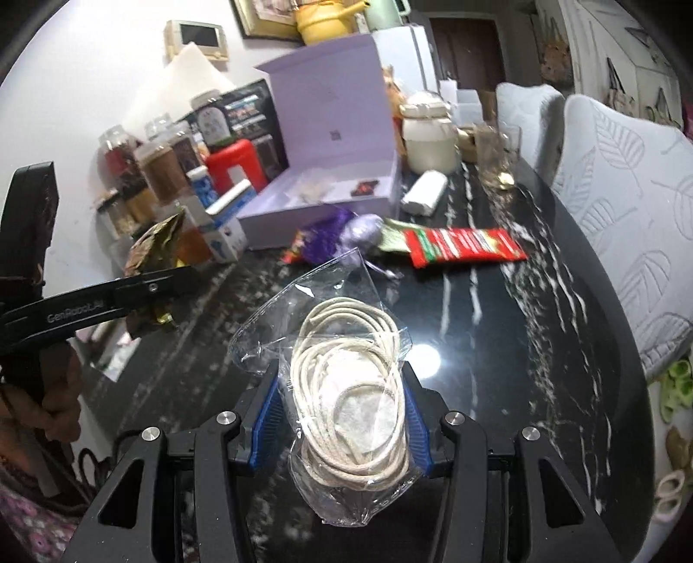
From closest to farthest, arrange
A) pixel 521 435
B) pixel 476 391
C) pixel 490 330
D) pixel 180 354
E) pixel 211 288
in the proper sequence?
pixel 521 435 → pixel 476 391 → pixel 490 330 → pixel 180 354 → pixel 211 288

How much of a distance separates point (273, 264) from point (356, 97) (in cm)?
34.3

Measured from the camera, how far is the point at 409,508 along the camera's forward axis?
0.396ft

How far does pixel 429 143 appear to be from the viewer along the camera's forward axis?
1.274ft

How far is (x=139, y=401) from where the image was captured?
22.3cm

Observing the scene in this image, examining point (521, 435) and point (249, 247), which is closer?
point (521, 435)

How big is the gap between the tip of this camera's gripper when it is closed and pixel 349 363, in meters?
0.01

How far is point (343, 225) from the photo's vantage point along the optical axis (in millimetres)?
293

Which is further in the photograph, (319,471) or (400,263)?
(400,263)

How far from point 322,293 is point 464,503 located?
0.13 meters

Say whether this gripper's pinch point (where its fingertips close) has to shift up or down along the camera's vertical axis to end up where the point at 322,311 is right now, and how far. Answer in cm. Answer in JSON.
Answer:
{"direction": "up", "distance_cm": 2.8}

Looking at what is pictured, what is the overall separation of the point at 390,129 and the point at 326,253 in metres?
0.30

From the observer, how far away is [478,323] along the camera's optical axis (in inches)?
8.12

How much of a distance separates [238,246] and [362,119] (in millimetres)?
318

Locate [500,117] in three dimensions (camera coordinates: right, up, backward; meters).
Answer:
(0.550, 0.616, -0.649)

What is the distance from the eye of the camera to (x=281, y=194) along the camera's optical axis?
0.47 m

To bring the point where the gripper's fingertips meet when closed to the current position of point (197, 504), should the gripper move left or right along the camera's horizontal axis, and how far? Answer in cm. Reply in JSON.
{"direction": "left", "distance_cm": 3.4}

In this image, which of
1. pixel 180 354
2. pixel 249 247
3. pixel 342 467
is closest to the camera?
pixel 342 467

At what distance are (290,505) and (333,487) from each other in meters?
0.08

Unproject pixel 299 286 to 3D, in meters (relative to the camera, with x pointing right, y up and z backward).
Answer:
(-0.025, 0.005, -0.157)

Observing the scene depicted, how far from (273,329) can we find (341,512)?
0.10m

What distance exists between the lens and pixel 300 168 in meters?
0.50

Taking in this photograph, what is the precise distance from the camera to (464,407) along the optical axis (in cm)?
16.0

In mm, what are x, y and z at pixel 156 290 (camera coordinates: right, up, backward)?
(-113, 3, -135)

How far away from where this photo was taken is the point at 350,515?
0.09 metres

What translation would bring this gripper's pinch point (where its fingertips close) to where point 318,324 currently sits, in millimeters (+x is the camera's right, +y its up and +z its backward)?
(-13, 21, -11)

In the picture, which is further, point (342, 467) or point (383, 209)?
point (383, 209)
